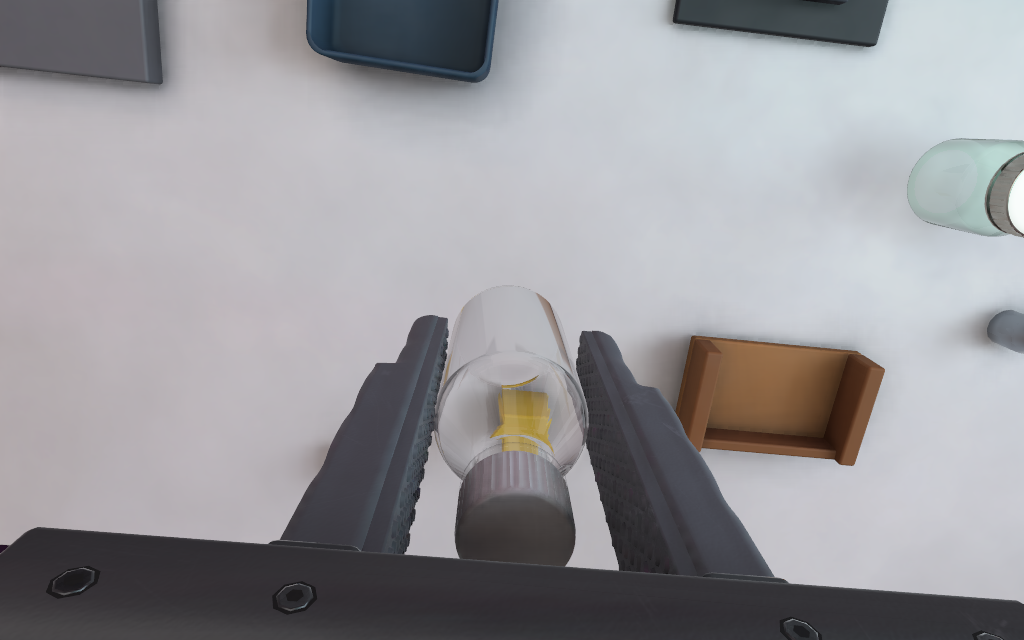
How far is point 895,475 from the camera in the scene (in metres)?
0.467

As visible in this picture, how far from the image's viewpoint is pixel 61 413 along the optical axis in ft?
1.438

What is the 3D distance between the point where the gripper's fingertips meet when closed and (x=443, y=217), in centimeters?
21.2

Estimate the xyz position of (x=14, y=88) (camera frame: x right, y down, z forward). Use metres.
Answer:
(-0.309, -0.144, 0.369)

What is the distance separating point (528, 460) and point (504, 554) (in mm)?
20

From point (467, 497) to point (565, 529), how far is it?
0.86 inches

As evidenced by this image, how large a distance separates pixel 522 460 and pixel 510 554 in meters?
0.020

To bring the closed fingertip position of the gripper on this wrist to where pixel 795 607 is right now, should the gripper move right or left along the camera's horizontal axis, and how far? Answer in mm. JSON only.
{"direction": "right", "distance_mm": 35}

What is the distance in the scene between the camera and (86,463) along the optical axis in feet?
1.482

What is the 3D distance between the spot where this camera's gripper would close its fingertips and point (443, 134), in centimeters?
22.3

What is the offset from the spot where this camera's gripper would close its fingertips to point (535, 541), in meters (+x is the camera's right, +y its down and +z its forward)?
(0.005, 0.034, -0.082)

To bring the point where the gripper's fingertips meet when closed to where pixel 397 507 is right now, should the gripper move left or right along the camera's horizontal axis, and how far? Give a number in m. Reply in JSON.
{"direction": "left", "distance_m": 0.020}

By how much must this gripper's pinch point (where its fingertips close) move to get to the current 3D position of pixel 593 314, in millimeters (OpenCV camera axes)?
(58, -16, 214)

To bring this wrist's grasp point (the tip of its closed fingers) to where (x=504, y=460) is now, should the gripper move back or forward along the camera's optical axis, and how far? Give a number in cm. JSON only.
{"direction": "back", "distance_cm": 7.5}

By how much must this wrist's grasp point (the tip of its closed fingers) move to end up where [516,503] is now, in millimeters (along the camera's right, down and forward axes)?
(1, 25, -85)

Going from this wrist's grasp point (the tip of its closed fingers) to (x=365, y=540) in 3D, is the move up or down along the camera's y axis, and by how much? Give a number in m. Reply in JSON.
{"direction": "down", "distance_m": 0.022}

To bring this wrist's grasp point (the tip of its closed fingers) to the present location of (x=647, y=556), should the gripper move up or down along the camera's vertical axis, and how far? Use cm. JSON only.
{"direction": "down", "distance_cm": 3.0}

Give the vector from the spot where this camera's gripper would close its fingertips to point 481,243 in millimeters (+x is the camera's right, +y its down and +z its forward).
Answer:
(-21, -64, 196)

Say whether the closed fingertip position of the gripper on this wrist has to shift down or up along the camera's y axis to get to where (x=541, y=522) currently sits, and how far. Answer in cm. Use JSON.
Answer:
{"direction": "down", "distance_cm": 3.0}

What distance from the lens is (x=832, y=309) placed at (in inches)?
16.67
